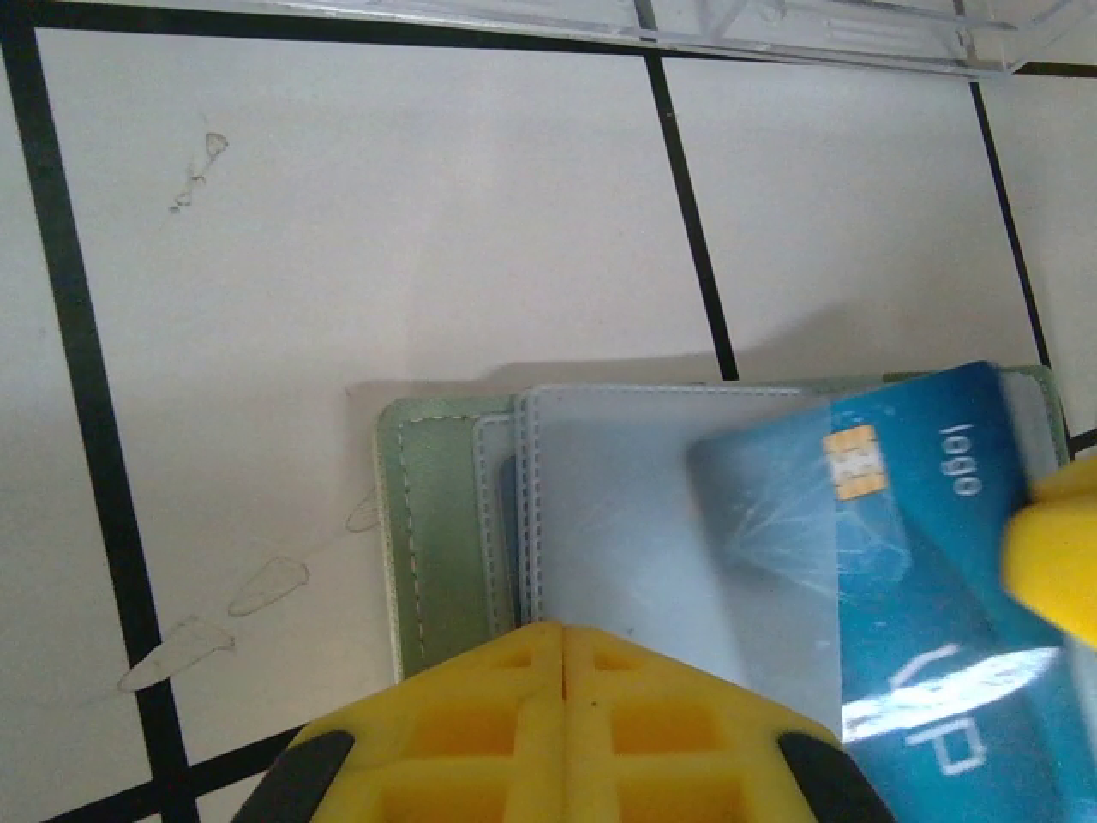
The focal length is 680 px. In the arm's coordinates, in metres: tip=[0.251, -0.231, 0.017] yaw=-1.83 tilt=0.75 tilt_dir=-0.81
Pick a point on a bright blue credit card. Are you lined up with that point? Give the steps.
Bright blue credit card: pixel (897, 480)
Going straight down, the gripper lands at: (525, 650)
Error right in the picture ~ 0.054 m
Error up in the picture ~ 0.026 m
Picture right, in the arm's axes = (cos(yaw), sin(yaw)) = (cos(-1.83), sin(-1.83)) = (-0.256, -0.967)
Picture up, in the arm's axes = (-sin(yaw), cos(yaw)) = (0.967, -0.256)
Move = error right * picture right + error up * picture up = 0.054 * (-0.256, -0.967) + 0.026 * (0.967, -0.256) = (0.011, -0.059) m
Goal = tip + move = (0.251, -0.231) + (0.011, -0.059) = (0.262, -0.290) m
Length of the move = sqrt(0.011**2 + (-0.059)**2) = 0.060 m
Lined up (within 0.02 m)? 0.060 >= 0.02, so no
